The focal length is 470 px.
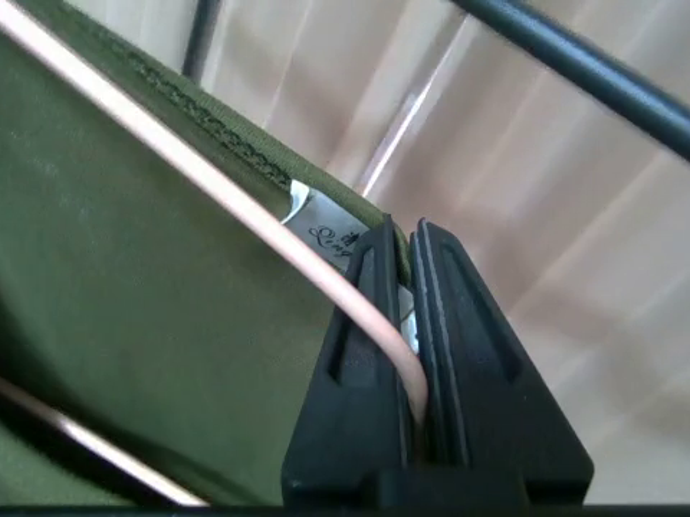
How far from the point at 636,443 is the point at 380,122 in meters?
0.522

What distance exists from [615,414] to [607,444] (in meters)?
0.051

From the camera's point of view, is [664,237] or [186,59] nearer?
[664,237]

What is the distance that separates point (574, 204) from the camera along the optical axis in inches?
19.84

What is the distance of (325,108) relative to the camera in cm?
63.9

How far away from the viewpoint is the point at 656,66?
0.420 metres

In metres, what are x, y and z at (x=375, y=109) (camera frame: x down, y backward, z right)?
(-0.189, -0.593, 0.042)

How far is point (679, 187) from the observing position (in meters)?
0.444

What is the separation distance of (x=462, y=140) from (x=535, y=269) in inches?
7.13

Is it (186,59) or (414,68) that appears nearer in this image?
(414,68)

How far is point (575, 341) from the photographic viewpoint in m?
0.565

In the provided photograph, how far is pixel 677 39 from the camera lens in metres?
0.400

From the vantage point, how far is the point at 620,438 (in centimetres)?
57.5

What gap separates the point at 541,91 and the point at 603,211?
5.77 inches

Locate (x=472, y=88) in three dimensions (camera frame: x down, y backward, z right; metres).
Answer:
(-0.196, -0.529, 0.148)

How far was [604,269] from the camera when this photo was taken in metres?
0.513

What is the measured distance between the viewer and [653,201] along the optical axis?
0.460 meters

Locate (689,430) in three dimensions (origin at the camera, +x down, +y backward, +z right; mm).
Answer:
(202, -518, 406)

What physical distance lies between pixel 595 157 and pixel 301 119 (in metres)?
0.396

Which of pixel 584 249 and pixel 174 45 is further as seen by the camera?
pixel 174 45

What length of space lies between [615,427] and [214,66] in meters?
0.759
